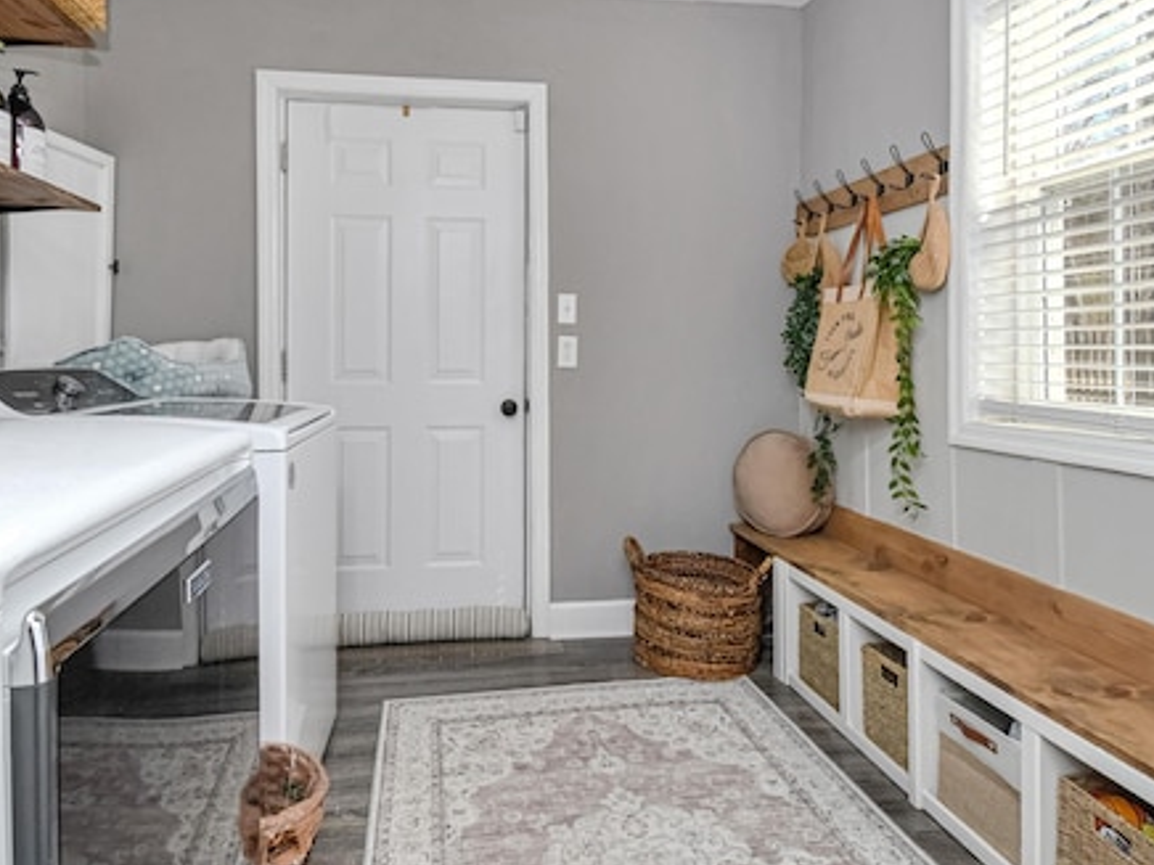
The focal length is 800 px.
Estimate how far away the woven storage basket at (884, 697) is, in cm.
203.1
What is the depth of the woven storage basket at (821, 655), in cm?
237.1
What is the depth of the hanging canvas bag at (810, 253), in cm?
285.4
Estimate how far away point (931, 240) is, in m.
2.199
